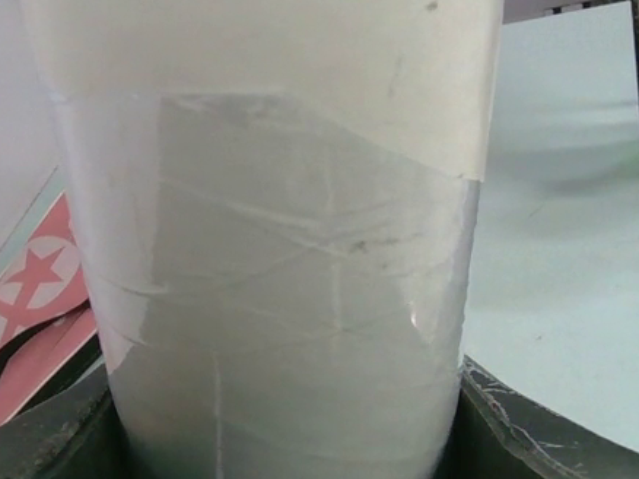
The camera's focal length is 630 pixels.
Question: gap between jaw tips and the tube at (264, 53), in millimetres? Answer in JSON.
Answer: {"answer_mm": 97}

